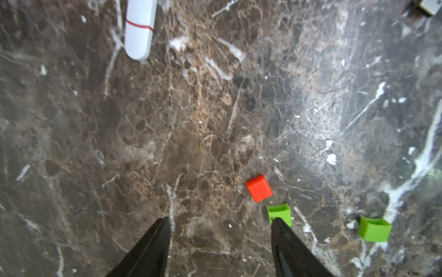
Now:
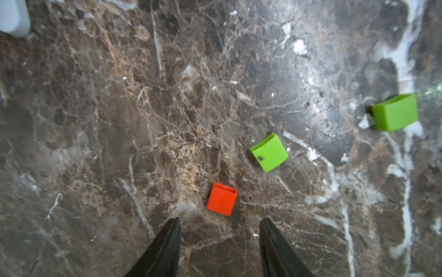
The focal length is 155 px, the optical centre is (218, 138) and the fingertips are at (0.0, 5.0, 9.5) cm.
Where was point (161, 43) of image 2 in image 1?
[237, 112]
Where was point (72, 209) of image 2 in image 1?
[123, 188]
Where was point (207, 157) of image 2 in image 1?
[234, 198]
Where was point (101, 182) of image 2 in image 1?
[151, 180]
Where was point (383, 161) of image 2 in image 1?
[352, 253]
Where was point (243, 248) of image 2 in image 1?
[232, 264]
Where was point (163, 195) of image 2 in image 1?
[192, 208]
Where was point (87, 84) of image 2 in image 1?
[171, 113]
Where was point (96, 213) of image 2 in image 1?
[139, 198]
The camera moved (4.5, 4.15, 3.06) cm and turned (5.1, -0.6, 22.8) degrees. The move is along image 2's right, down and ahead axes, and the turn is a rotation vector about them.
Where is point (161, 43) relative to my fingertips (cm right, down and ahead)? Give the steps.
Same point in image 1: (237, 112)
Lens distortion: small
With the camera's turn undone = (237, 112) rotated by (-5.1, 0.6, -22.8) degrees = (230, 120)
Parallax in y = 120 - 43 = 77 px
Pixels from centre = 120 - 138 = -18 px
Depth = (focal length × move down - pixels from centre × move ahead) / parallax = (155 × 4.15 - (-18) × 3.06) / 77 = (643.25 - (-55.08)) / 77 = 698.33 / 77 = 9.1 cm
Right of the camera ≈ -3.3 cm
Down from the camera ≈ -5.2 cm
Offset = (right, down, depth) - fingertips = (-3.3, -5.2, 9.1) - (0.0, 5.0, 9.5) = (-3.3, -10.2, -0.4) cm
Would closing now pinch that exact spot? no
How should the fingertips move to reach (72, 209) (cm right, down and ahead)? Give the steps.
Same point in image 1: (123, 188)
Lens distortion: small
With the camera's turn undone = (123, 188) rotated by (-5.1, 0.6, -22.8) degrees = (152, 237)
Parallax in x = 152 - 72 = 80 px
Pixels from centre = 152 - 218 = -66 px
Depth = (focal length × move right - pixels from centre × move ahead) / parallax = (155 × 4.5 - (-66) × 3.06) / 80 = (697.5 - (-201.96)) / 80 = 899.46 / 80 = 11.2 cm
Right of the camera ≈ -10.6 cm
Down from the camera ≈ 4.8 cm
Offset = (right, down, depth) - fingertips = (-10.6, 4.8, 11.2) - (0.0, 5.0, 9.5) = (-10.6, -0.2, 1.7) cm
Would closing now pinch that exact spot? no
